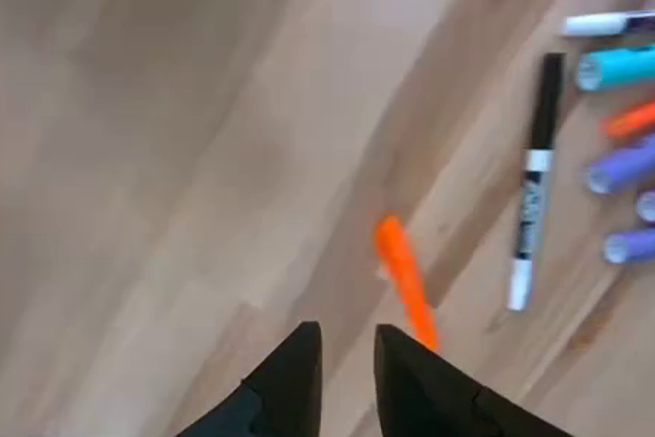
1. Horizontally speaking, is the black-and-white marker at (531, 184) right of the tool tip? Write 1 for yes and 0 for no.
1
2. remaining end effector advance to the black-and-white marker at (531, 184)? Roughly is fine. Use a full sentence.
Along where the gripper points, the separation between its tips and the black-and-white marker at (531, 184) is 16 cm.
